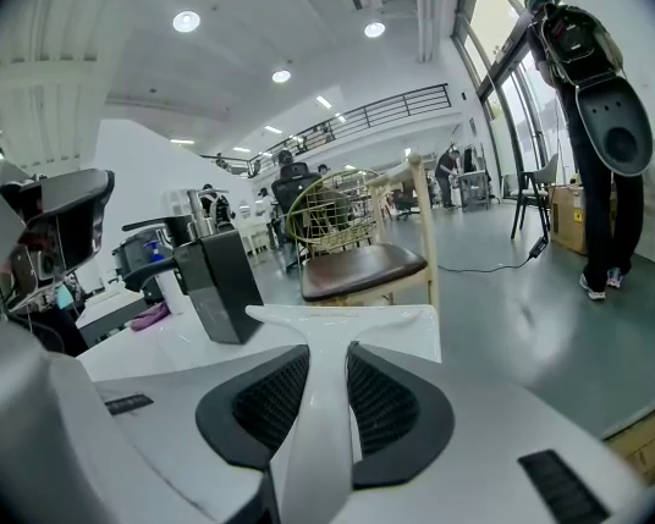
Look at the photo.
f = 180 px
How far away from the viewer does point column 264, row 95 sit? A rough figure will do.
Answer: 473 cm
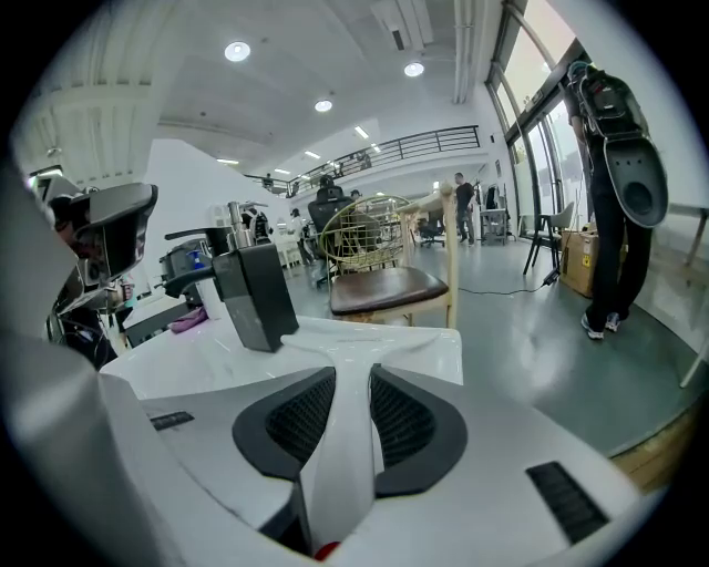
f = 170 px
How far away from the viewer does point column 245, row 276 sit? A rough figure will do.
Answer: 17 cm
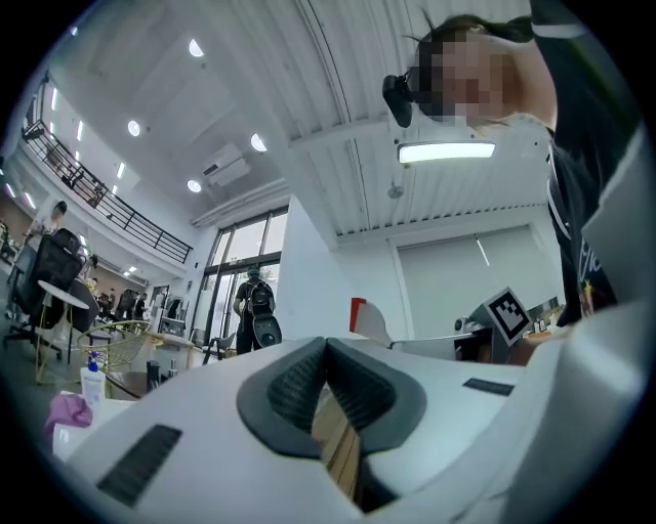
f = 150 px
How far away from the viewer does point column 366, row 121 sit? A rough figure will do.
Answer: 118 cm
